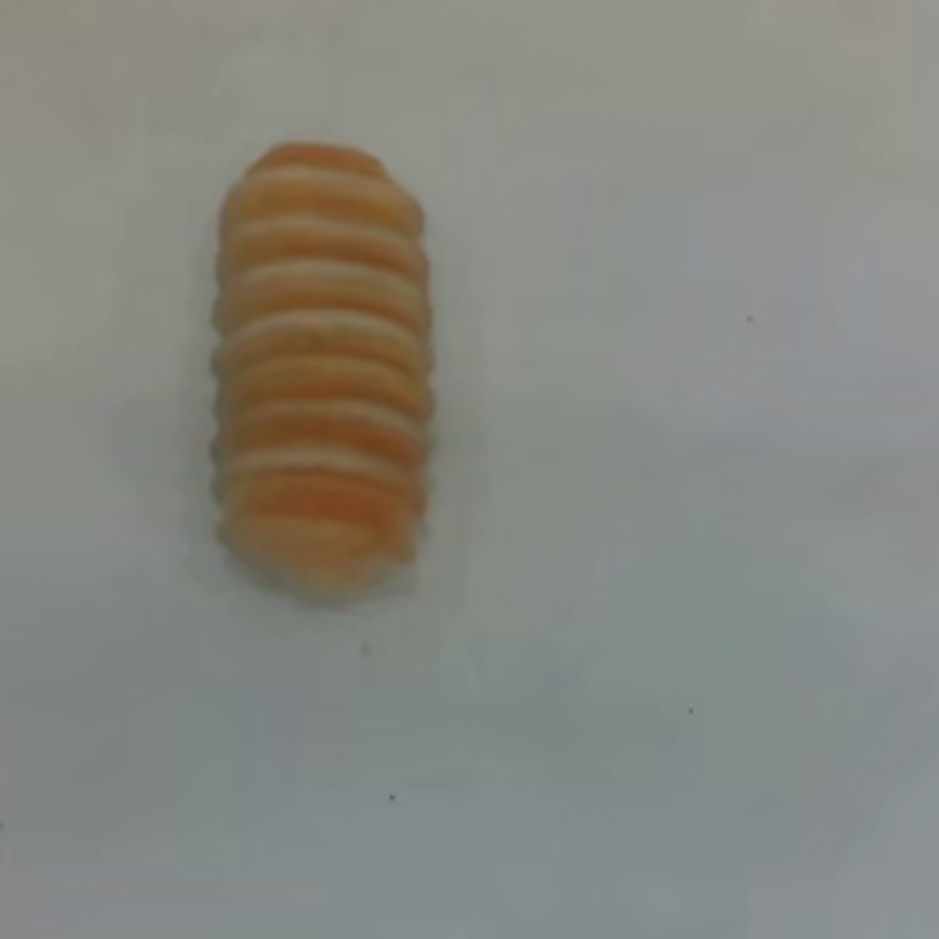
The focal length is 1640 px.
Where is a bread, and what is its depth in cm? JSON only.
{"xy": [320, 271], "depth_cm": 47.2}
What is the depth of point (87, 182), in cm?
53.8
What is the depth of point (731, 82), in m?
0.559
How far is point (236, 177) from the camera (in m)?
0.540
